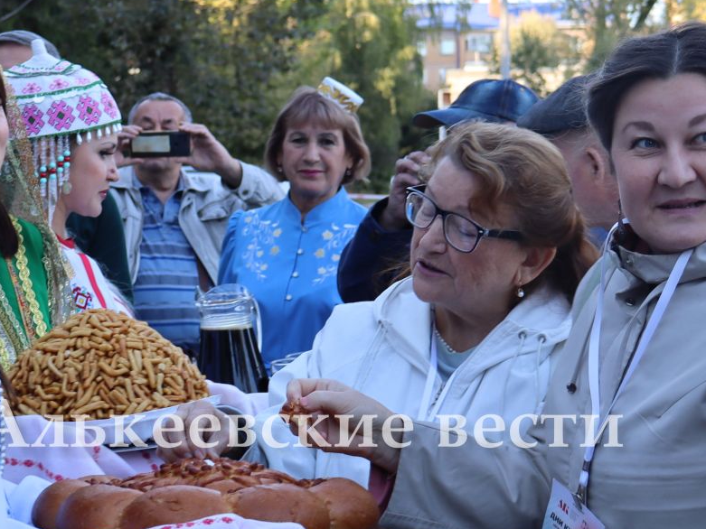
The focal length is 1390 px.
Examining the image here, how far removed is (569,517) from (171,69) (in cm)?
1723

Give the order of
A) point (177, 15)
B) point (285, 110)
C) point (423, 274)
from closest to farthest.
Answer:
point (423, 274), point (285, 110), point (177, 15)

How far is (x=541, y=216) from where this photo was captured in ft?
10.8

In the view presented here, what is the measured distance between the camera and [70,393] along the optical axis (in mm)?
2838

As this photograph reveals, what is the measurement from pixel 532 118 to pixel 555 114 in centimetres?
8

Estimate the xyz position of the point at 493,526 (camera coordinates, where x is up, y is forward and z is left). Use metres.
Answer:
(-0.55, 2.99, -0.29)

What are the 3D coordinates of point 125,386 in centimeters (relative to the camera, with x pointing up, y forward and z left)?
(-25, 286, 47)

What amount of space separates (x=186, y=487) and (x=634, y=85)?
119 cm

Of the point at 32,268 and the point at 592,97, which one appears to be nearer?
the point at 592,97

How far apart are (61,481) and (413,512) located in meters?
0.75

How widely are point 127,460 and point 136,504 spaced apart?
39 centimetres

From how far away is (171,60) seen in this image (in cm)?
1938

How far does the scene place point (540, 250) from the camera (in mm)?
3346

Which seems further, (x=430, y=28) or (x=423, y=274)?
(x=430, y=28)

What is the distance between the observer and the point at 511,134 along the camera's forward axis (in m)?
3.38

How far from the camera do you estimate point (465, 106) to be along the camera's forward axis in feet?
16.5

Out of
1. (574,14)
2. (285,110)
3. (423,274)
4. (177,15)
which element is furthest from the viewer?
(574,14)

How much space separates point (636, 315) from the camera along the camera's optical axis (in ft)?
9.10

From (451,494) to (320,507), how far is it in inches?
16.5

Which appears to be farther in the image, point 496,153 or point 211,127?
point 211,127

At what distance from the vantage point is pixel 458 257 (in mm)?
3263

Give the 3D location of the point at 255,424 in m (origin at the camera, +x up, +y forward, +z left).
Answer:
(-0.37, 3.22, 0.23)

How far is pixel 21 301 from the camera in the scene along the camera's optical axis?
11.8 feet
